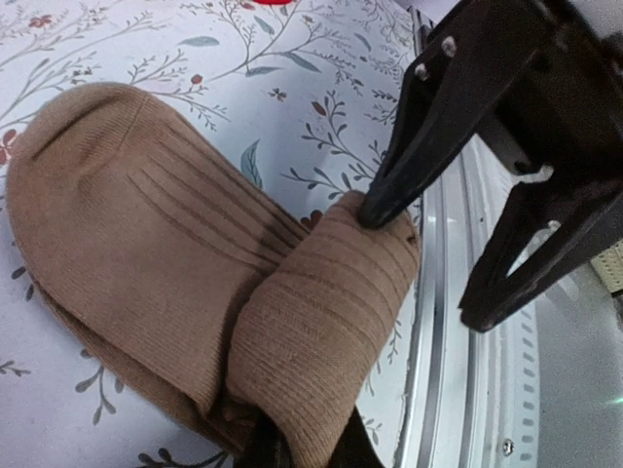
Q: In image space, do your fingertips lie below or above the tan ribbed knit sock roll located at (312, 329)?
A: Below
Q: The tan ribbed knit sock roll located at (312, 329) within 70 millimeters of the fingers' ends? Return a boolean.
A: True
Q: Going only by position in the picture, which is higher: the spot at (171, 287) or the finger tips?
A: The spot at (171, 287)
